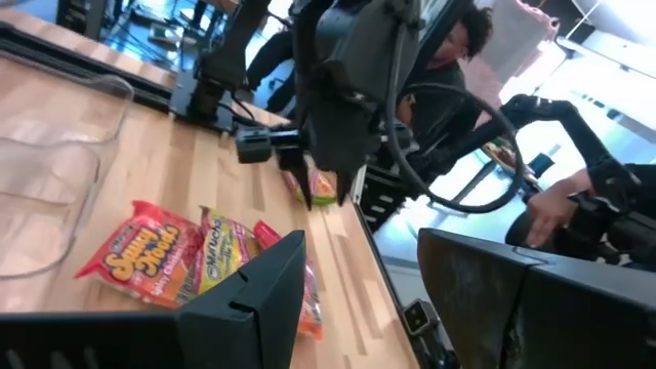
(1) Of point x=188, y=274 and point x=252, y=237, which is a longer way from the camera?
(a) point x=188, y=274
(b) point x=252, y=237
Solution: (b)
(2) Find the depth of point x=117, y=189.
(a) 26.8 cm
(b) 46.7 cm
(c) 81.2 cm
Solution: (b)
(3) From where this photo was taken, how far away is point x=56, y=274?
(a) 23.3 cm
(b) 15.8 cm
(c) 34.3 cm
(d) 50.5 cm
Solution: (c)
